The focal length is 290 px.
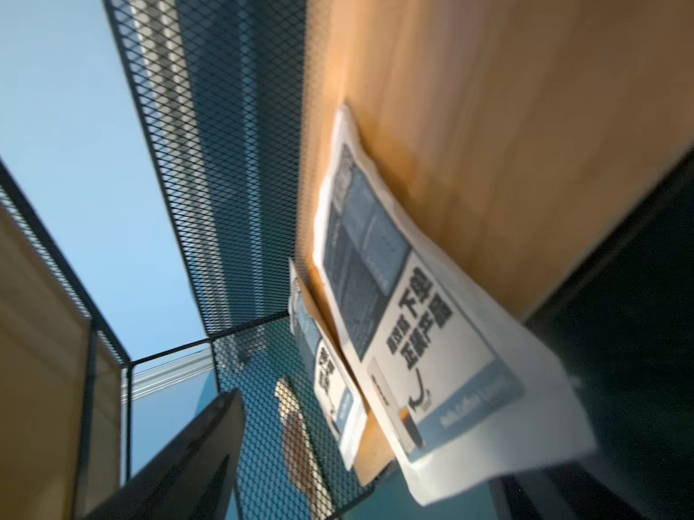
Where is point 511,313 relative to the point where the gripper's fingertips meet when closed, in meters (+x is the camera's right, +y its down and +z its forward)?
(0.040, -0.033, -0.015)

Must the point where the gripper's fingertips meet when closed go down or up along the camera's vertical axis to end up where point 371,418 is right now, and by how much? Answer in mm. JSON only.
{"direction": "down", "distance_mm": 41}

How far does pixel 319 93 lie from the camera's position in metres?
0.146

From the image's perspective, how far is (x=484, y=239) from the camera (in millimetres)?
82

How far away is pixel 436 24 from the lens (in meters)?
0.078

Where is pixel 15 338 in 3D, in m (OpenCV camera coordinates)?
(-0.152, 0.033, 0.137)

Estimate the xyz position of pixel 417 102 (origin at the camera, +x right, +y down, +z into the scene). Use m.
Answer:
(0.023, -0.047, 0.091)

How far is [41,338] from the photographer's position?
156mm

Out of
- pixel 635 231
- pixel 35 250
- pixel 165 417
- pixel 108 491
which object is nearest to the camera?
pixel 635 231

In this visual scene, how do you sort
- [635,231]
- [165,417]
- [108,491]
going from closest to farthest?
[635,231]
[108,491]
[165,417]

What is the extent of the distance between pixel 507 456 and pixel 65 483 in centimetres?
20.2

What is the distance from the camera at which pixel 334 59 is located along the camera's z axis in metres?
0.128

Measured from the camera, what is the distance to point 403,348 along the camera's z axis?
110mm

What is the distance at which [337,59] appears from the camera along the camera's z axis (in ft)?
0.412

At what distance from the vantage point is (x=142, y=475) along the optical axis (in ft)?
0.210

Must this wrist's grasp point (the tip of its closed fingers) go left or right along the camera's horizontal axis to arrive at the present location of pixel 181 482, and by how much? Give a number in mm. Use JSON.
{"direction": "left", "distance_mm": 44}

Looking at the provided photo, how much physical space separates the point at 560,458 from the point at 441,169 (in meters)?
0.073

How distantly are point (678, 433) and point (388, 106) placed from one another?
0.366 ft

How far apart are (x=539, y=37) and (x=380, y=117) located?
58 millimetres

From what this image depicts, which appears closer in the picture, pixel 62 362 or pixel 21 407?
pixel 21 407

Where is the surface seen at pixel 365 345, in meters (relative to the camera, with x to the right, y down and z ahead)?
(0.009, 0.036, 0.135)

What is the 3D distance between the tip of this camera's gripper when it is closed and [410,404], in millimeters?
25

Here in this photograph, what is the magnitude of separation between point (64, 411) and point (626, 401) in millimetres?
244

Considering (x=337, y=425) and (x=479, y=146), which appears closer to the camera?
(x=479, y=146)

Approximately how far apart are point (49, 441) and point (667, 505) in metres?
0.233

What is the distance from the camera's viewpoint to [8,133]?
0.868 ft

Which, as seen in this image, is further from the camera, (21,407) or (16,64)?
(16,64)
